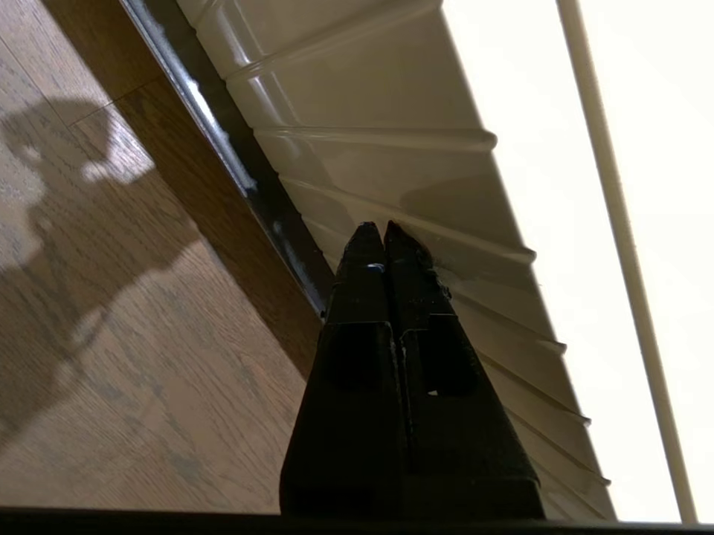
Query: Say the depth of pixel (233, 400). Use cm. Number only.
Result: 52.9
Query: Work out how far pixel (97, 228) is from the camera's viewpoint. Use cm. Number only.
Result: 43.0
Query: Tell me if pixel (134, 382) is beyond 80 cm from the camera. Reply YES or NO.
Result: NO.
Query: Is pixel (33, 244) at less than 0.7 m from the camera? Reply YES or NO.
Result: YES.
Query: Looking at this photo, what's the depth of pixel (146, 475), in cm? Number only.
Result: 50.7
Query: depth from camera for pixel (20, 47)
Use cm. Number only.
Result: 37.1
